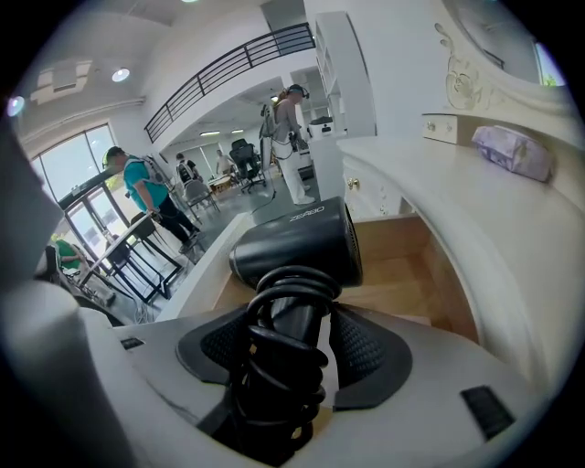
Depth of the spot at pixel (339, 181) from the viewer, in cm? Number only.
122.6
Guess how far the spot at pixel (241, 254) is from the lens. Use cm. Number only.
11.7
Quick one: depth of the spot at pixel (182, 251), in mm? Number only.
1645
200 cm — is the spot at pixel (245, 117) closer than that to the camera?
no
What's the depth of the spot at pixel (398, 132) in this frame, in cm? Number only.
61.0
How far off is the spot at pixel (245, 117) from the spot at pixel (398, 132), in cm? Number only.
470.1
